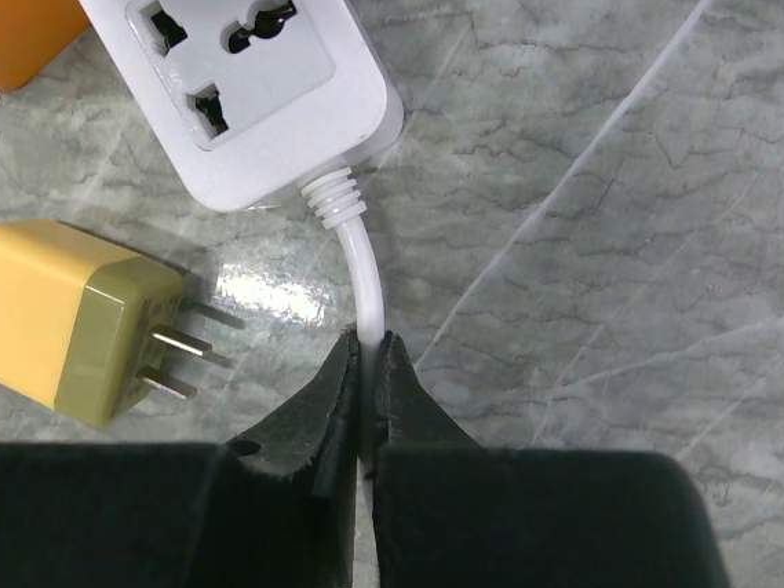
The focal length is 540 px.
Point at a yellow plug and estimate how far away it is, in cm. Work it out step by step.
Pixel: (66, 313)
Endpoints: (50, 407), (113, 244)
Size in the image = √((113 − 50)² + (407 − 244)²) = 175 px
Actual size ≈ 4.4 cm
Distance = focal length × actual size / size in the image = 540 × 4.4 / 175 = 13.6 cm
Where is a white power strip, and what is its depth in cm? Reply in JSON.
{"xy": [262, 88], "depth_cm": 11.1}
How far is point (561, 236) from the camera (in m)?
0.141
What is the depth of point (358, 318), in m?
0.136
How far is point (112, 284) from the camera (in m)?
0.129
